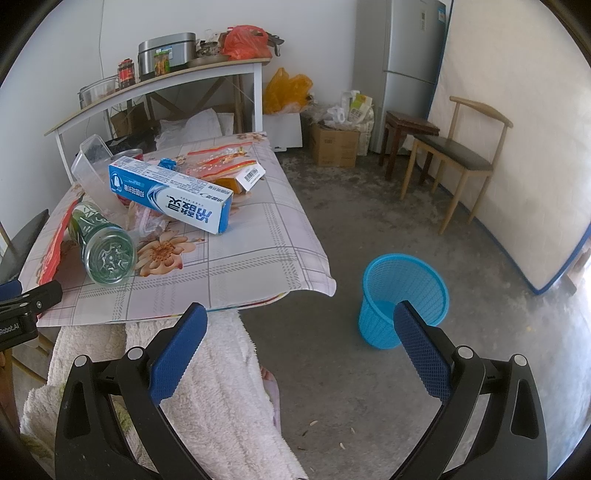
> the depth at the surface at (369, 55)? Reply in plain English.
Approximately 1.38 meters.
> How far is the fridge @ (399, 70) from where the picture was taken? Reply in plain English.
About 1.24 meters.
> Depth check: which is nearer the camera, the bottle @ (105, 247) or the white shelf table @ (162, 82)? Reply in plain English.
Going with the bottle.
